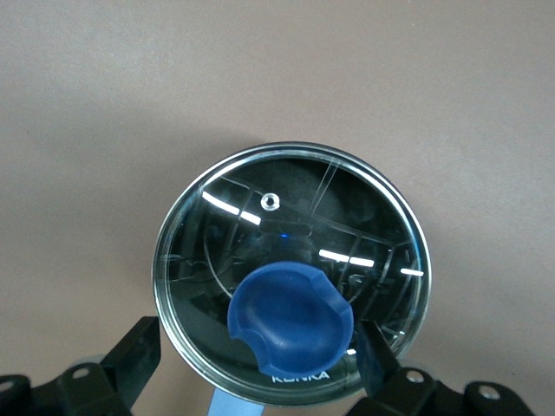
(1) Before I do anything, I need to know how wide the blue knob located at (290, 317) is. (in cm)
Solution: ~5.5 cm
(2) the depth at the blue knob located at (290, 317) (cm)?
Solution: ~15.2 cm
